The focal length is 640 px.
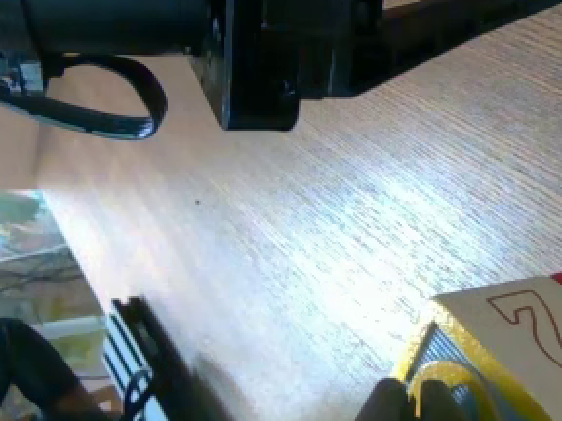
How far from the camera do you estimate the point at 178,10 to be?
128 mm

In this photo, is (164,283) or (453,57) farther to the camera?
(164,283)

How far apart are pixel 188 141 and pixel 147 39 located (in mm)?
327

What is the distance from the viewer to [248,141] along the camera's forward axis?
0.387 m

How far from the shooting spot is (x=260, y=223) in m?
0.379

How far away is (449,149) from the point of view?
9.85 inches

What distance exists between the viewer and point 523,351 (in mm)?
95

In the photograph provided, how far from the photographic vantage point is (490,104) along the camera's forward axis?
231 mm

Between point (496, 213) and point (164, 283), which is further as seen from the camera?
point (164, 283)

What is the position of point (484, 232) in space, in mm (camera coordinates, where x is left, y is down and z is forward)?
(-79, 9, 236)

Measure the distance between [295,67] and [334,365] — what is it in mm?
235

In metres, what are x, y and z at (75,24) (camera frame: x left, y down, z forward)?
(0.038, -0.035, 0.128)

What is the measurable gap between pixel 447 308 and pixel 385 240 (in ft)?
0.613

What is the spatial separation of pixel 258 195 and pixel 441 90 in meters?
0.155

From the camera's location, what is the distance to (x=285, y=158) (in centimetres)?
35.4

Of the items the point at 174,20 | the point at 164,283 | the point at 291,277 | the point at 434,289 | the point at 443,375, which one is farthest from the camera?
the point at 164,283

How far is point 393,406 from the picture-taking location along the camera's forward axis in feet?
0.268

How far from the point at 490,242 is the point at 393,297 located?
0.064 metres

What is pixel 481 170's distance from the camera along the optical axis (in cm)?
23.6

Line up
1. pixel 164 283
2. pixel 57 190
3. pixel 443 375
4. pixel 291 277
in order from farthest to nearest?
pixel 57 190 → pixel 164 283 → pixel 291 277 → pixel 443 375

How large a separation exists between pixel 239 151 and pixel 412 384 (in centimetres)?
30.8

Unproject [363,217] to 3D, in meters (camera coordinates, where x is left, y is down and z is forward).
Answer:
(-0.040, 0.003, 0.299)

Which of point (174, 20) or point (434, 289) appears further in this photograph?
point (434, 289)
